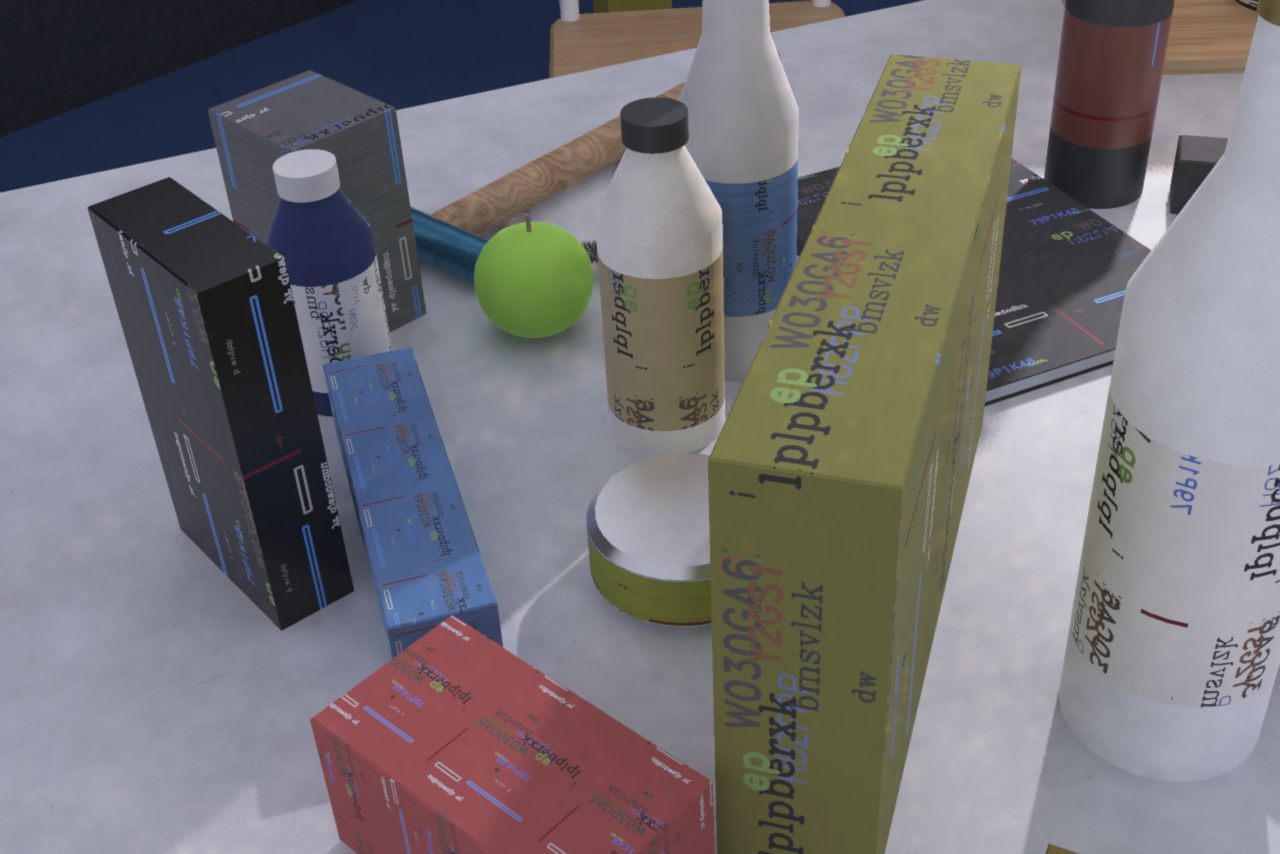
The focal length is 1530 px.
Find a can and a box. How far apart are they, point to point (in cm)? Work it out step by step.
Can: pixel (654, 541), depth: about 64.6 cm
Box: pixel (407, 501), depth: about 66.7 cm
Gap in the image plane: about 10.8 cm
Depth gap = 66.7 - 64.6 = 2.1 cm
Distance = sqrt(gap in the image plane^2 + depth gap^2) = sqrt(10.8^2 + 2.1^2) = 11.0 cm
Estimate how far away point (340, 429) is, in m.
0.71
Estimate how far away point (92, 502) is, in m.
0.74
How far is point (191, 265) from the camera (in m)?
0.58
